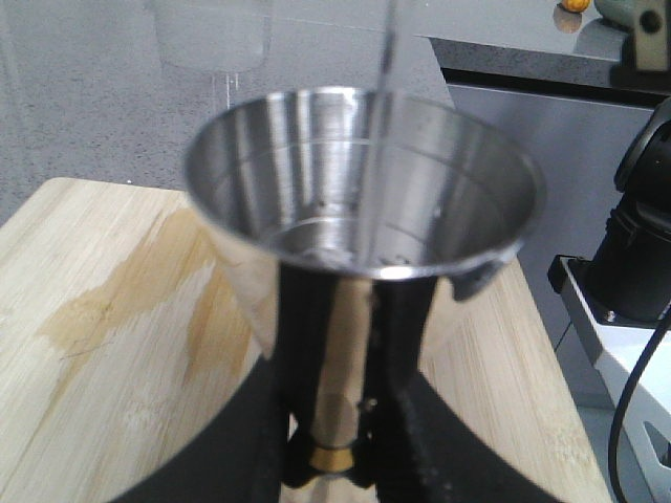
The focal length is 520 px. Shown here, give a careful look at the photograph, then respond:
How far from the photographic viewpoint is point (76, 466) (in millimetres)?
173

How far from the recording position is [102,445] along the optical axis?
180 mm

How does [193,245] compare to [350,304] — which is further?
[193,245]

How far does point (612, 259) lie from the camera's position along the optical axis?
0.42 metres

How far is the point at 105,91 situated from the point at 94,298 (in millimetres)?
280

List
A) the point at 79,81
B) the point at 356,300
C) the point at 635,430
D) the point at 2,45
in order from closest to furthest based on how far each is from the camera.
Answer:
the point at 356,300, the point at 635,430, the point at 79,81, the point at 2,45

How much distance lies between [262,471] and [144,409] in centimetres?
14.4

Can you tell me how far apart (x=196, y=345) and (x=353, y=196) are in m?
0.13

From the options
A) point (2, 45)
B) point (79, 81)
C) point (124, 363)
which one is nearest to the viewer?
point (124, 363)

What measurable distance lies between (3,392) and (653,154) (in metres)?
0.41

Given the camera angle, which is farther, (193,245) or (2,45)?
(2,45)

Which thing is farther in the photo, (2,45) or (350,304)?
(2,45)

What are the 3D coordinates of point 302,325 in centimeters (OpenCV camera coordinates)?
(-0.5, 1.3, 7.0)

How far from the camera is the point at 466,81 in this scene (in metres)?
0.78

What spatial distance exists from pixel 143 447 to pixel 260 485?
0.451ft

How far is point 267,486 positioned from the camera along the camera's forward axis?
66mm

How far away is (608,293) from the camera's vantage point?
0.43 m

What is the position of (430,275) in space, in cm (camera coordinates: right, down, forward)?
(1.2, 0.5, 6.3)

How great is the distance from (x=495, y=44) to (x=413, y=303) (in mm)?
752

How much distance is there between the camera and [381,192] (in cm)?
12.0

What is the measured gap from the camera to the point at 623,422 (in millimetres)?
401

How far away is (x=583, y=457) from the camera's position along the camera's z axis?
19.8 cm

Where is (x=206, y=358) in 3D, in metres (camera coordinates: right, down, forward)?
(-0.054, 0.053, 0.215)
